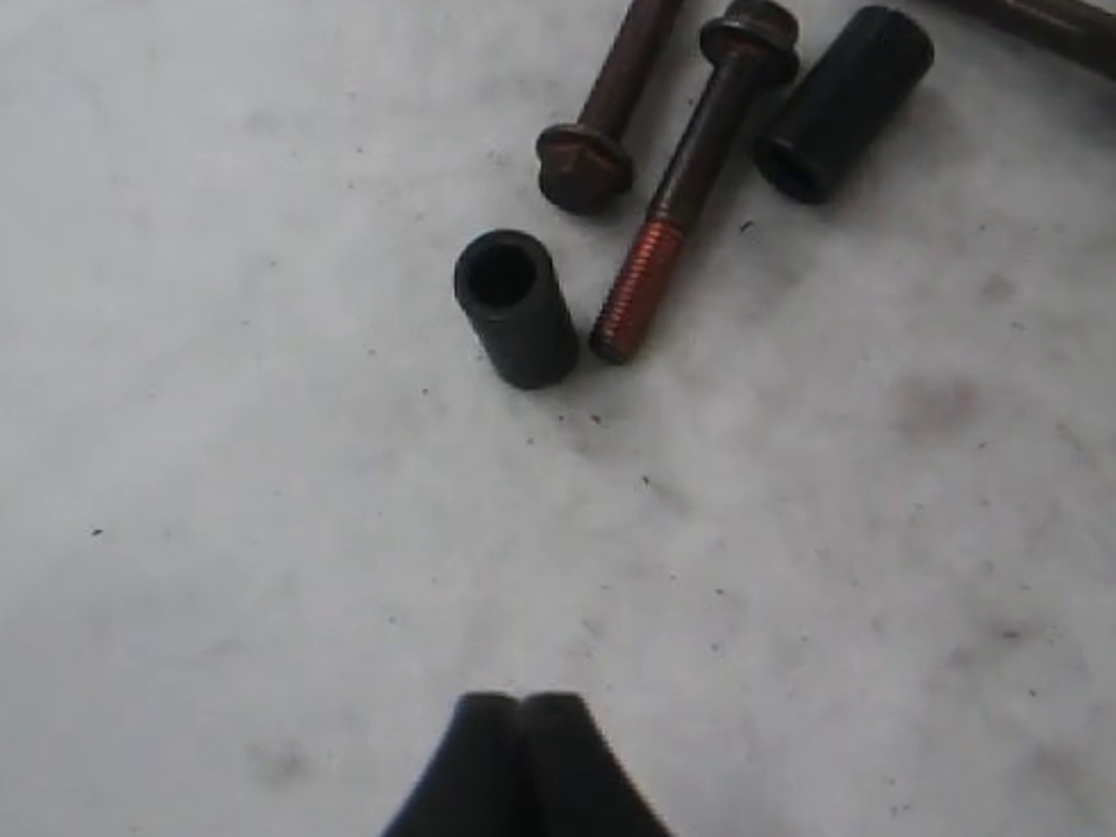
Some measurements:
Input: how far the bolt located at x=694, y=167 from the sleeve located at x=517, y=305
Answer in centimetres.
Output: 5.3 centimetres
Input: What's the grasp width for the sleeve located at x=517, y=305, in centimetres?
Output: 1.7 centimetres
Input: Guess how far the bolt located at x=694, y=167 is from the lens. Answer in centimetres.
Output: 21.6 centimetres
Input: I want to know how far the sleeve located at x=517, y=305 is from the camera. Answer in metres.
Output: 0.189 metres
